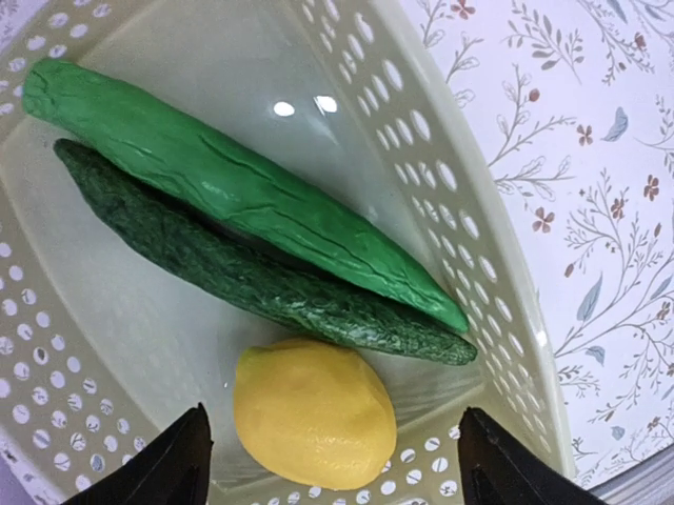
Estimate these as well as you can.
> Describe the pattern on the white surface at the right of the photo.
sprigs, leaves and small flowers
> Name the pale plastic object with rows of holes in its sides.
a basket
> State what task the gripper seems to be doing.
picking or placing produce in a basket
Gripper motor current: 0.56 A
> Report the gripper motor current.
0.56 A
> Camera-to-light green cucumber at (242, 190) range? Roughly is fine.
13 cm.
